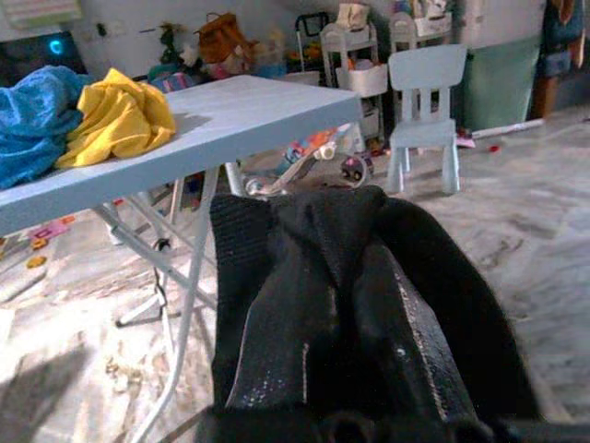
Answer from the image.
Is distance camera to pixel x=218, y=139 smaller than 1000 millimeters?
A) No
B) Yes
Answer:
B
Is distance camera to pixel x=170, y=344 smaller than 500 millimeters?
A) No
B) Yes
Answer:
A
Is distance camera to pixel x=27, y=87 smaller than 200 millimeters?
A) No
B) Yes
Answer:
A
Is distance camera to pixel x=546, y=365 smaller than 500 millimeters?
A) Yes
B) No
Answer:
B
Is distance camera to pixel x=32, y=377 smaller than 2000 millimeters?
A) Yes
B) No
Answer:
A
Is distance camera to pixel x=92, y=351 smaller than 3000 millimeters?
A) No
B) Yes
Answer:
B
